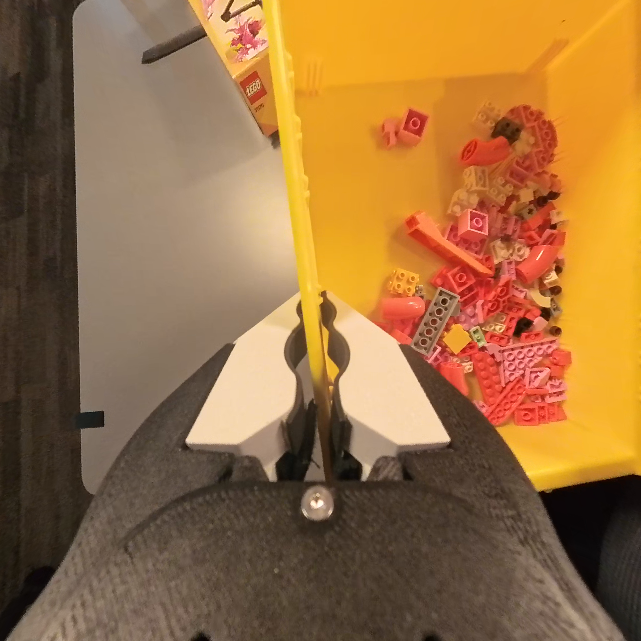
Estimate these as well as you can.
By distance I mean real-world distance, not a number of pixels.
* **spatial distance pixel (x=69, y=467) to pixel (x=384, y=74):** 1775 mm
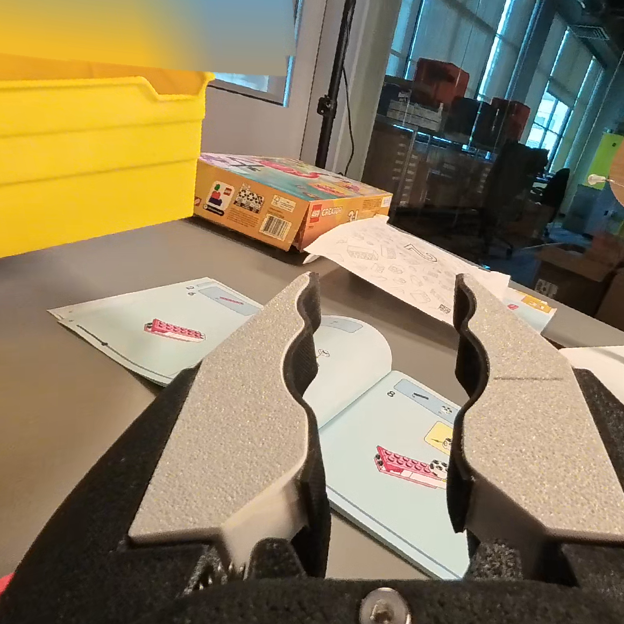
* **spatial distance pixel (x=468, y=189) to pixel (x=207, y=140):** 2670 mm
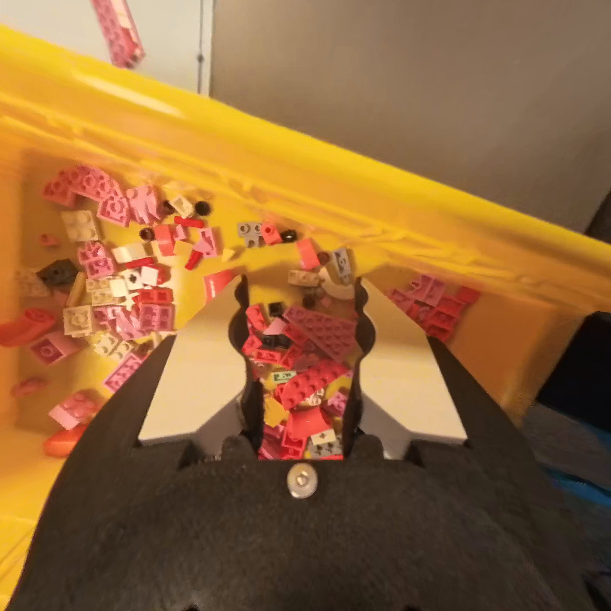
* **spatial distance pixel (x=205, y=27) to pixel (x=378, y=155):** 104 mm
